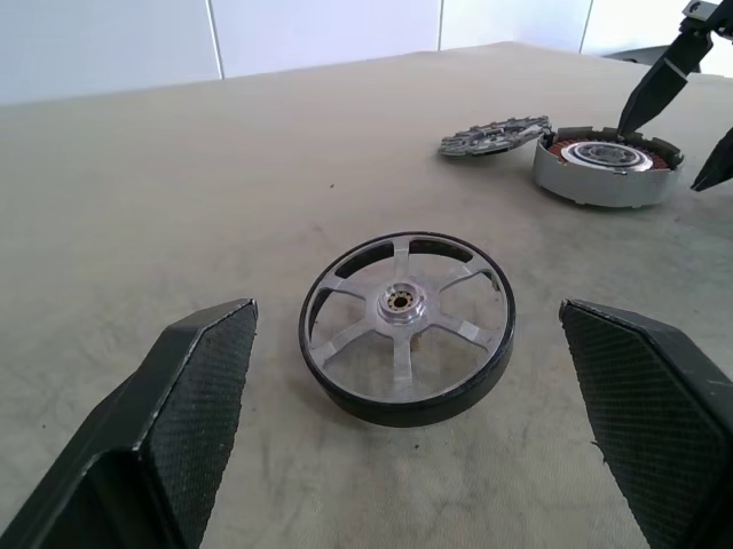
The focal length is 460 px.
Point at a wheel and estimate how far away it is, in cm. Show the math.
Position in the image: (403, 303)
Endpoints: (299, 329), (513, 329)
Size in the image = 513 - 299 = 214 px
Actual size: about 8.2 cm
Depth = focal length * actual size / size in the image = 460 * 8.2 / 214 = 17.6 cm
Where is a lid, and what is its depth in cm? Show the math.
Position in the image: (482, 143)
Endpoints: (438, 149), (550, 125)
Size in the image = sqrt((550 - 438)^2 + (149 - 125)^2) = 115 px
Actual size: about 8.8 cm
Depth = focal length * actual size / size in the image = 460 * 8.8 / 115 = 35.2 cm
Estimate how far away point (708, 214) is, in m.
0.301
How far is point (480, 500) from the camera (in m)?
0.146
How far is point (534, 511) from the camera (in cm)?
14.2
